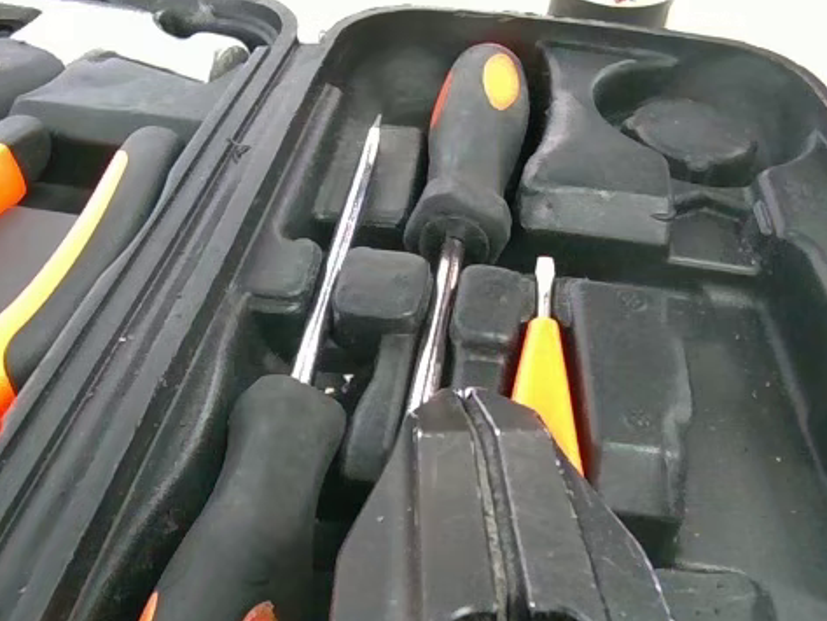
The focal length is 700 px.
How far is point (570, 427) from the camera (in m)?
0.113
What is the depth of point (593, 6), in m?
0.259
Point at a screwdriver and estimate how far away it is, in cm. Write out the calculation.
Location: (457, 226)
Endpoints: (410, 217), (507, 239)
Span in pixels = sqrt((507 - 410)**2 + (239 - 217)**2) = 99 px
Actual span ~ 2.1 cm
Distance from the camera = focal length * actual span / span in pixels = 700 * 2.1 / 99 = 14.8 cm
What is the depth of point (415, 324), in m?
0.128
